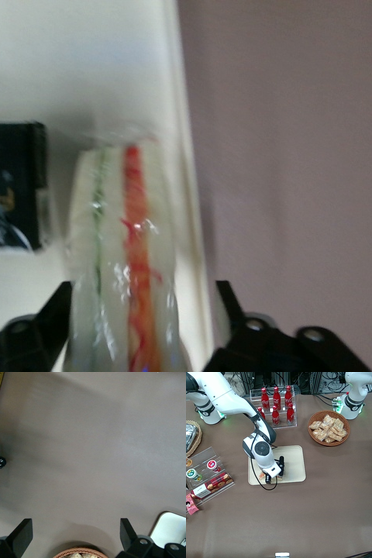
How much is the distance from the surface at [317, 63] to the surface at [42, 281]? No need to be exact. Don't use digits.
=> Nine inches
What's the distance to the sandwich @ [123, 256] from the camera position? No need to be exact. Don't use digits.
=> Five inches
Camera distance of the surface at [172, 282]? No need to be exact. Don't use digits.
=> Five inches
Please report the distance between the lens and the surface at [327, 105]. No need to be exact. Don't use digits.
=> Eight inches
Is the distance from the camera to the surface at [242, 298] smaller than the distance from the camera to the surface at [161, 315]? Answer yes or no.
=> No
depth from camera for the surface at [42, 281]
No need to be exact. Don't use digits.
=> Eight inches
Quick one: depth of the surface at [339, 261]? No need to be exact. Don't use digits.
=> Nine inches
